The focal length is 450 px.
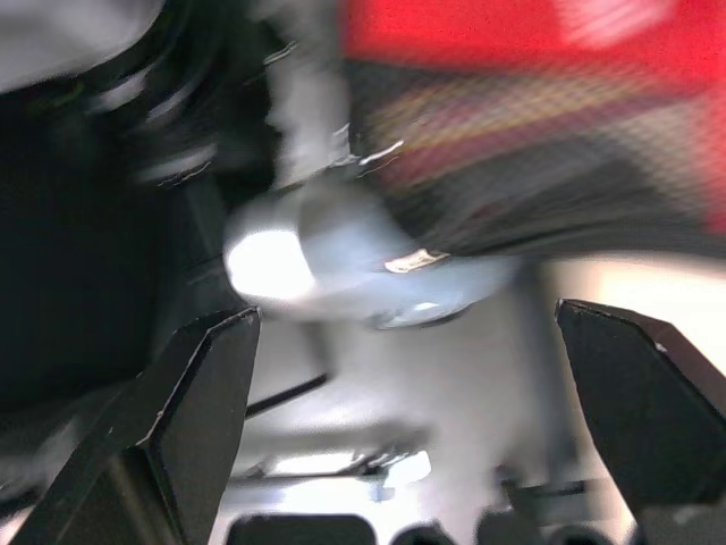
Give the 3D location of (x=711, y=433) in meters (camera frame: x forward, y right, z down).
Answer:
(0.063, 0.051, 0.023)

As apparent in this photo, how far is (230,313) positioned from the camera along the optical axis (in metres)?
0.094

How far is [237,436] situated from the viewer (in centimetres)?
9.1

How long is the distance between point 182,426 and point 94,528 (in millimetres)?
16

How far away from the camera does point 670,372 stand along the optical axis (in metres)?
0.070

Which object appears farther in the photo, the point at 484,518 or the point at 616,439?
the point at 616,439

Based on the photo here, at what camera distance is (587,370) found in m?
0.094

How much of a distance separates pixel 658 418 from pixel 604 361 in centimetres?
1.6

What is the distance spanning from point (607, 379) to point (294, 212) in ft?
0.649

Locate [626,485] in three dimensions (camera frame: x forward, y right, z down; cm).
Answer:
(8.1, 4.9, 3.9)

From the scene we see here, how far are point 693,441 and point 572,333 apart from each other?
0.119 ft

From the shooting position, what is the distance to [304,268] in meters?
0.259

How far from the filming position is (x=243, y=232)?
10.60 inches

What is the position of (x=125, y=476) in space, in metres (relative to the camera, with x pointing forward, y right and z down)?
(0.058, -0.030, 0.027)

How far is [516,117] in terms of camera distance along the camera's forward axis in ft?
0.506

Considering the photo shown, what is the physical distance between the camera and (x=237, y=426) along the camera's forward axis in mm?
91

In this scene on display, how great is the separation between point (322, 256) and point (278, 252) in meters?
0.033

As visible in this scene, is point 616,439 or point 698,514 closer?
point 698,514

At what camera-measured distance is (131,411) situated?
2.50 inches

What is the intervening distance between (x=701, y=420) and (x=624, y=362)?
0.72 inches
